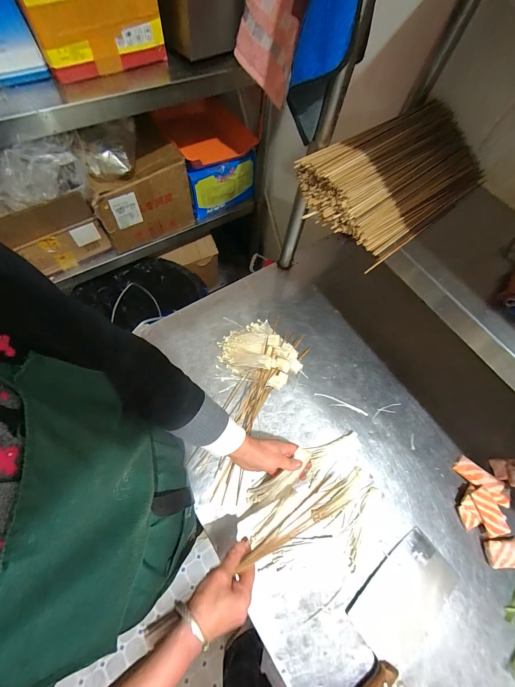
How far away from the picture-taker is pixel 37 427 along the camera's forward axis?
0.656 ft

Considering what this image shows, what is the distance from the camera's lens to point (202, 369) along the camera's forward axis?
2.063 ft

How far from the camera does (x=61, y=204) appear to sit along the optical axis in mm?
728

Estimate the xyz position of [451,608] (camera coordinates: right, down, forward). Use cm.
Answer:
(35.5, 48.6, 48.7)

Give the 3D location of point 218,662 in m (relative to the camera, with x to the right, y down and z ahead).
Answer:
(-0.142, 1.167, 0.972)

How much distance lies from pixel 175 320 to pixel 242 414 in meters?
0.29

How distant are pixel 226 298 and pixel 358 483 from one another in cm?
53.1

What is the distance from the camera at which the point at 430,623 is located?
476 mm

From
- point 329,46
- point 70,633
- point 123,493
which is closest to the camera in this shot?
point 70,633

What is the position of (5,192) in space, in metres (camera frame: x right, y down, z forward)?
(-0.618, -0.370, 0.651)

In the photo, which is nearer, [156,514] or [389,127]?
[156,514]

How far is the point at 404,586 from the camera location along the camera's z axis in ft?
1.62

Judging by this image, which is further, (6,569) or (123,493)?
(123,493)

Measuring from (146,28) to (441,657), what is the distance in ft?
4.61

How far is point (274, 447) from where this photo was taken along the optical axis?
18.69 inches

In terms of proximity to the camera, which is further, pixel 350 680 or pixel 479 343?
pixel 479 343

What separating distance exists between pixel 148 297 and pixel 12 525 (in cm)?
108.7

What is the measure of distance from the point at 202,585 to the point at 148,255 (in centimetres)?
102.4

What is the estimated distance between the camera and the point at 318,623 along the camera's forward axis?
46.4cm

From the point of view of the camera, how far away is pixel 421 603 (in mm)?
487

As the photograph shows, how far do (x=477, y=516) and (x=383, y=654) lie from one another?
29.9cm

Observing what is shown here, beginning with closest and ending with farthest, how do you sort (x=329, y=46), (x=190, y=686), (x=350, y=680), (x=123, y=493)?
(x=123, y=493)
(x=329, y=46)
(x=350, y=680)
(x=190, y=686)

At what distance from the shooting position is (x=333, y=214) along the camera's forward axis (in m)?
0.43
